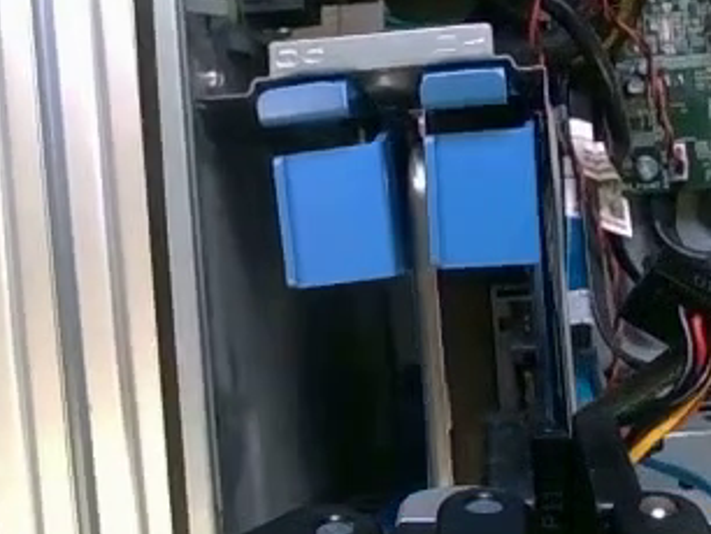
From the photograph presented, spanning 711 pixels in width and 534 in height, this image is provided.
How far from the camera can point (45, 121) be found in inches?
14.44

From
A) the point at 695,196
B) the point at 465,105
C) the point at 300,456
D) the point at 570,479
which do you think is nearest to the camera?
the point at 570,479

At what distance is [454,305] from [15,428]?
0.818 ft

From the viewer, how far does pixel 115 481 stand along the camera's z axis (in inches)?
14.59

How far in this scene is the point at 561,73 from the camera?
0.850 ft

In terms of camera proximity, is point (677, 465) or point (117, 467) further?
point (117, 467)

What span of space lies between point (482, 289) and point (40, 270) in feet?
0.781

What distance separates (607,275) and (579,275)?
0.019 m

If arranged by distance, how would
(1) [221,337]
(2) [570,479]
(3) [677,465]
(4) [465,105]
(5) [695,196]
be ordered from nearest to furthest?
(2) [570,479]
(4) [465,105]
(1) [221,337]
(3) [677,465]
(5) [695,196]

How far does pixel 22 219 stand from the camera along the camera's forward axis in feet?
1.217

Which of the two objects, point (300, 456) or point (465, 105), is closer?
point (465, 105)

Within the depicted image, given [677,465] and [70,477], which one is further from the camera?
[70,477]

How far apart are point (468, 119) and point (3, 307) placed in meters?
0.253

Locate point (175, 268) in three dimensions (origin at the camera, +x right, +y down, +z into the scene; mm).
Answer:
(-33, 0, 179)

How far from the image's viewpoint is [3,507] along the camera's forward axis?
0.378 metres

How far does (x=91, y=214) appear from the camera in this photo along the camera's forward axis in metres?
0.366

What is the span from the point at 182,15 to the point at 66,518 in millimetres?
253

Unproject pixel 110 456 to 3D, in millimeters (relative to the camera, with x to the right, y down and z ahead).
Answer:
(-91, 71, 370)

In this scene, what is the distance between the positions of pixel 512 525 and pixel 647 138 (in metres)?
0.221

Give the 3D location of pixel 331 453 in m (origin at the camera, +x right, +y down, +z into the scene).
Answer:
(-0.006, 0.054, 0.277)

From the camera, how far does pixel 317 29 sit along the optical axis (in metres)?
0.215

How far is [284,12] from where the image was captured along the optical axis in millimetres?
200

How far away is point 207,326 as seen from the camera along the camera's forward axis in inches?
7.37
